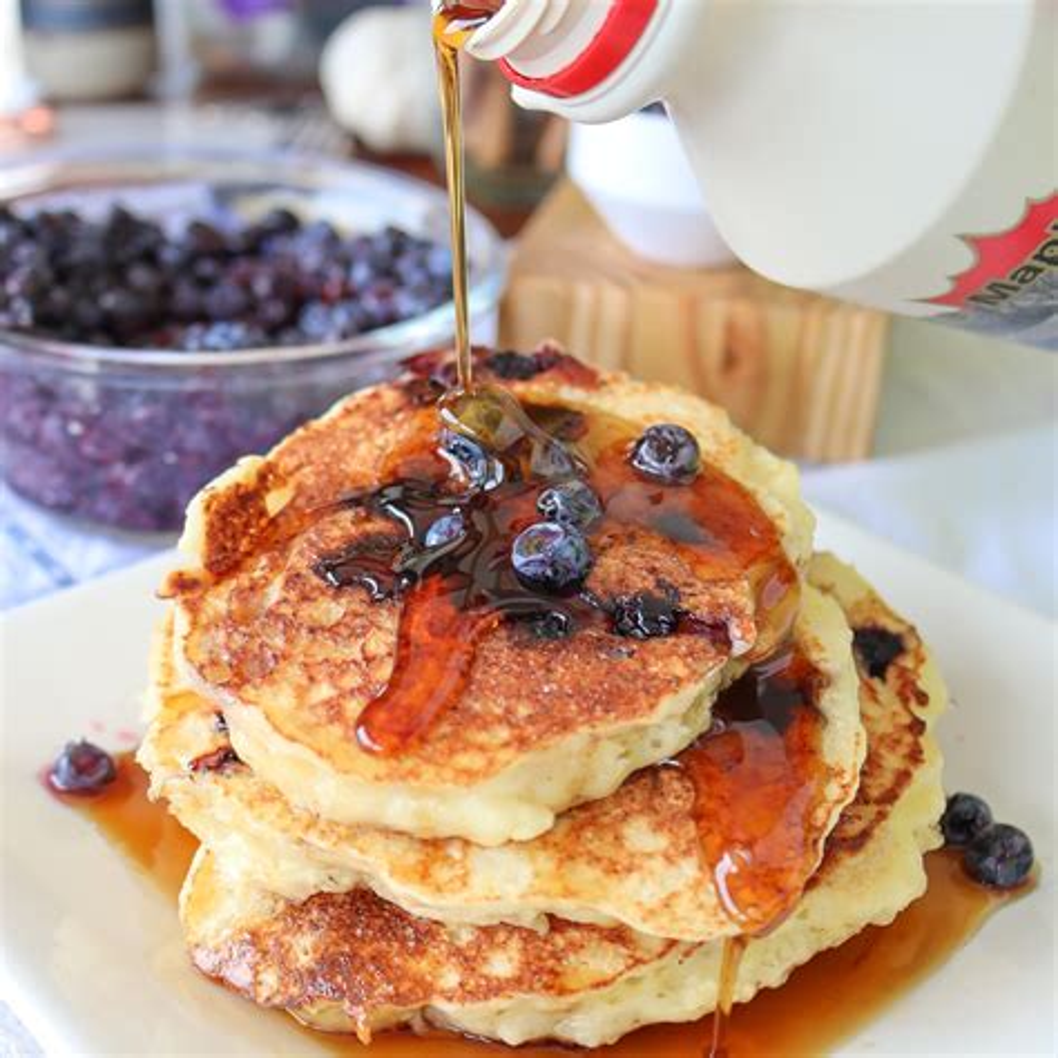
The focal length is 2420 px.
The camera sees the spot at pixel (731, 885) at a depth of 34.8 centimetres.
The scene depth at the blueberry at (552, 556) is 36.4 centimetres.
The image puts the stack of pancakes at (521, 760) at a depth of 34.7 centimetres.
The pancake at (590, 960) lies at roughly 35.5 centimetres from the camera.
The camera sees the spot at pixel (293, 777) at a depth of 35.4 centimetres.
